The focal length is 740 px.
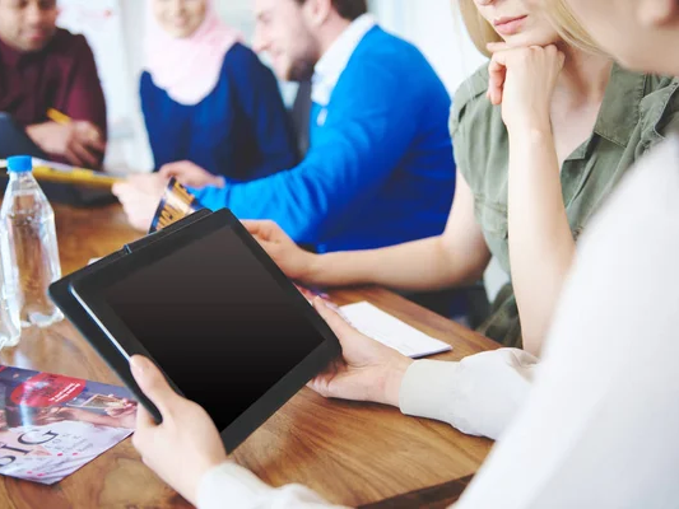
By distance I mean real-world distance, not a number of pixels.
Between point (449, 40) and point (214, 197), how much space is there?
1.42 meters

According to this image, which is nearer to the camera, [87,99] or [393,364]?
[393,364]

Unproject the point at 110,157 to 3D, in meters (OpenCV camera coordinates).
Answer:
(-0.96, -0.41, 3.06)

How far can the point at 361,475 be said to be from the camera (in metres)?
0.69

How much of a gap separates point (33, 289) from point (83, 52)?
2.02m

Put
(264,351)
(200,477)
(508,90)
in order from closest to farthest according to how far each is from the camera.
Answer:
1. (200,477)
2. (264,351)
3. (508,90)

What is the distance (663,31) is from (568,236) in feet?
1.91

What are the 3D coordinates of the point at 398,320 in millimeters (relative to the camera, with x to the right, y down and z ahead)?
(86, 96, 1077)

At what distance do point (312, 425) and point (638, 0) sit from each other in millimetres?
518

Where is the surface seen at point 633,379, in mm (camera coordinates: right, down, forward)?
(167, 71, 422)

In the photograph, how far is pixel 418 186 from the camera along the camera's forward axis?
1.84m

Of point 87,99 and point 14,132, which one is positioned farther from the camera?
point 87,99

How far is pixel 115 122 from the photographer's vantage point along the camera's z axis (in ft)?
10.0

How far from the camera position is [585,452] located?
435 millimetres

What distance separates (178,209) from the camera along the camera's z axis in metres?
1.15

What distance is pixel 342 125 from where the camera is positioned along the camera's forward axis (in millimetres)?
1721

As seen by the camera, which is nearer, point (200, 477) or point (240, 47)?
point (200, 477)

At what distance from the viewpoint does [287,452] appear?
728mm

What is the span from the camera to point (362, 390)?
0.82m

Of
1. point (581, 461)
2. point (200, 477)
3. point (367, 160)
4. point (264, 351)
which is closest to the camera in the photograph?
point (581, 461)

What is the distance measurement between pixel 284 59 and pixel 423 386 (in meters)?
1.65

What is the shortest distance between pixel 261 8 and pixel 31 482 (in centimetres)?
181

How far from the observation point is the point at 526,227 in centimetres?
101
